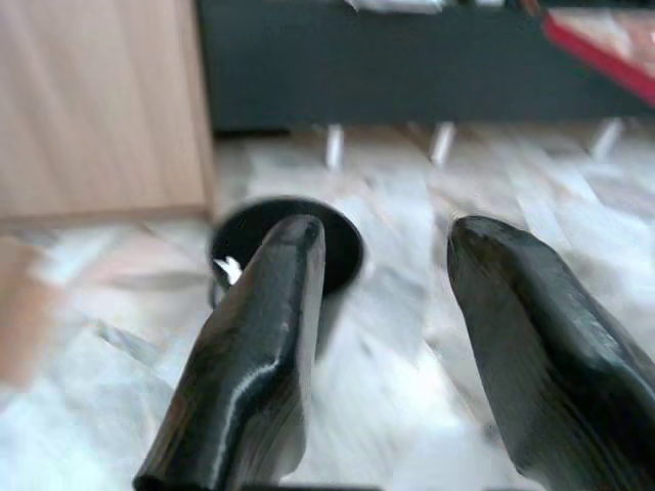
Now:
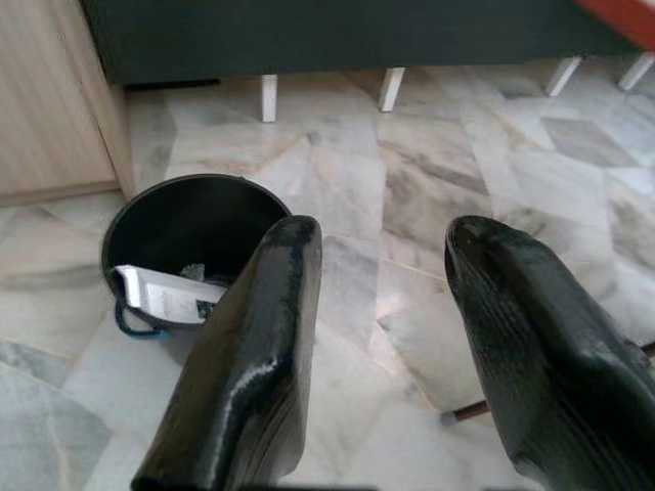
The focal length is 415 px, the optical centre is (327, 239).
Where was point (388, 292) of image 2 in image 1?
[435, 315]
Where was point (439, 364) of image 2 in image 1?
hidden
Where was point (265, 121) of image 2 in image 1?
[329, 166]
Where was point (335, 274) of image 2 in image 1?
[386, 297]
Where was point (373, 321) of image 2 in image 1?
[420, 339]
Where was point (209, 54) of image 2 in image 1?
[291, 107]
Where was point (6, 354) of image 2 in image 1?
[111, 337]
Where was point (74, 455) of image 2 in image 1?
[159, 424]
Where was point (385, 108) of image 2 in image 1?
[434, 160]
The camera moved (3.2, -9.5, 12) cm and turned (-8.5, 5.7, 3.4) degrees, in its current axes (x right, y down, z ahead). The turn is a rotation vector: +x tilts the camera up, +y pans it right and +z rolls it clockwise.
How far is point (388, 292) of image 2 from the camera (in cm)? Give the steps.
Match in image 1: (435, 315)
Lens distortion: small
Without the rotation = (435, 315) rotated by (8.5, -5.7, -3.4) degrees = (393, 247)
Shift in y = 247 − 292 = -45 px
Pixels from centre = 247 − 239 = 8 px
Depth = (focal length × move down − pixels from centre × move ahead) / shift = (415 × (-9.5) − 8 × 12) / (-45) = (-3942.5 − 96) / (-45) = -4038.5 / (-45) = 89.7 cm
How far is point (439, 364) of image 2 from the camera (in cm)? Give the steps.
Match in image 1: hidden, so can't triangulate
Depth by eye ≈ 81.4 cm
